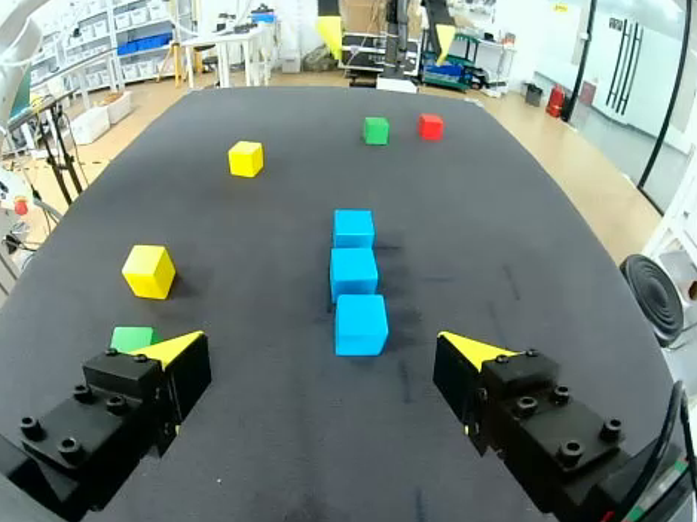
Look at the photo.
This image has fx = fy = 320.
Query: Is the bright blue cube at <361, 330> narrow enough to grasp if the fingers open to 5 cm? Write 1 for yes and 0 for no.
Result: 1
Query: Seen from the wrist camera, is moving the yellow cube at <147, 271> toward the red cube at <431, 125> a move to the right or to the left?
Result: right
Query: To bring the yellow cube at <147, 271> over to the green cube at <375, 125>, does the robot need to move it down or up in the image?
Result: up
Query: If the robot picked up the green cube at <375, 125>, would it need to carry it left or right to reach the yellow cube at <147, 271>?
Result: left
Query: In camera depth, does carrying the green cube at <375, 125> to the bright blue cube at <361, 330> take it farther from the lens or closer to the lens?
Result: closer
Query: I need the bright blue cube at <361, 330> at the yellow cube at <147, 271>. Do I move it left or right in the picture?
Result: left
